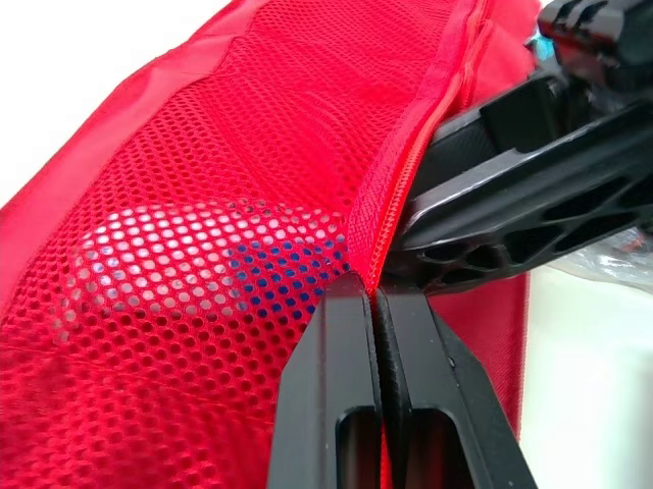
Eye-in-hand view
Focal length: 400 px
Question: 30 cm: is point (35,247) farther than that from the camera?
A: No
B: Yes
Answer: A: No

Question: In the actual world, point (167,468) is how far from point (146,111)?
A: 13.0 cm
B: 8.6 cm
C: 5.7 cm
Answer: A: 13.0 cm

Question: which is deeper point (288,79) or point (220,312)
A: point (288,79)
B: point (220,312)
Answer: A: point (288,79)

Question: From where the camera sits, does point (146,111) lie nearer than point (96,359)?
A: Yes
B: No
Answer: B: No

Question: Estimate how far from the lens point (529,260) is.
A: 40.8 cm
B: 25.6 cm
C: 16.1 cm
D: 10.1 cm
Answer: D: 10.1 cm

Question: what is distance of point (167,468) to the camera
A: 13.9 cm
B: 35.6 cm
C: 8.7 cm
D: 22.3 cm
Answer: C: 8.7 cm

